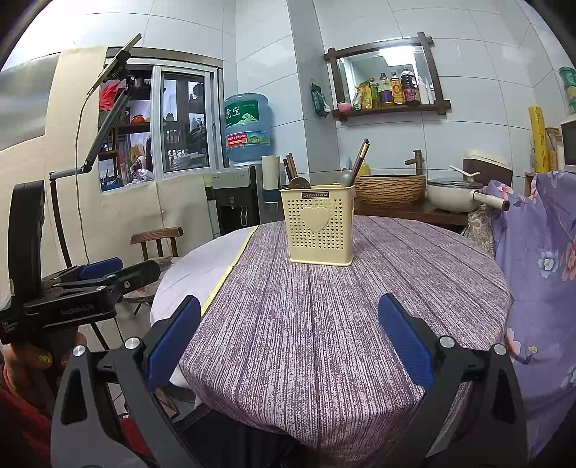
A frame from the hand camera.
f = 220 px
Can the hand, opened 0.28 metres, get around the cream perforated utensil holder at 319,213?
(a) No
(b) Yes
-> (b)
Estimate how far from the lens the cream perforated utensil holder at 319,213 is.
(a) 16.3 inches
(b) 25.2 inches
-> (a)
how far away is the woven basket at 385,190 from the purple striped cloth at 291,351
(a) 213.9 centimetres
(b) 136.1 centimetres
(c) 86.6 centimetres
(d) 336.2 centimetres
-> (c)
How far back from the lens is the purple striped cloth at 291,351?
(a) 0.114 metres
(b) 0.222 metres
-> (b)
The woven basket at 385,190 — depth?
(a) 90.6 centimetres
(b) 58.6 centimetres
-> (a)
